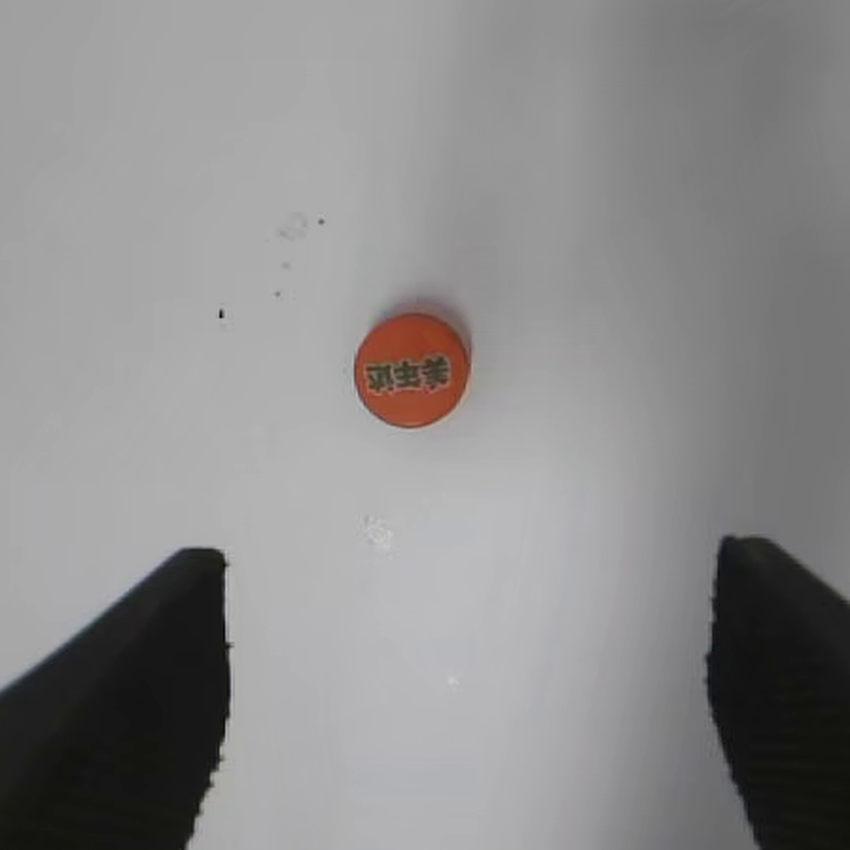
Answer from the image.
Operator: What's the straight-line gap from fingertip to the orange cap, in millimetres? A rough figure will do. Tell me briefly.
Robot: approx 121 mm
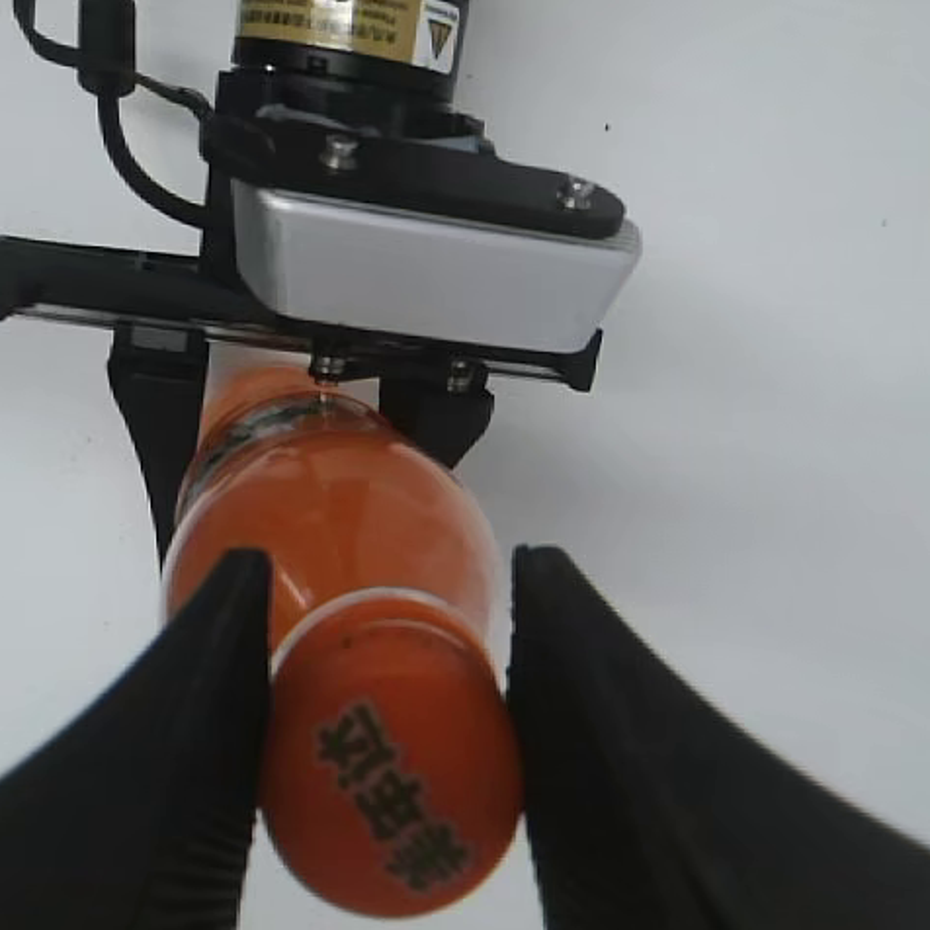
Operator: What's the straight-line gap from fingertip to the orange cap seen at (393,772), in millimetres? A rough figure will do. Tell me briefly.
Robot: approx 20 mm
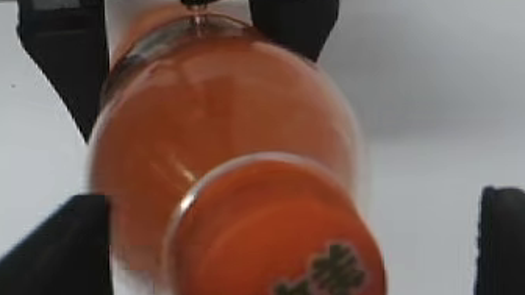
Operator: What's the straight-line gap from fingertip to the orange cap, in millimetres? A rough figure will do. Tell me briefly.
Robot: approx 15 mm
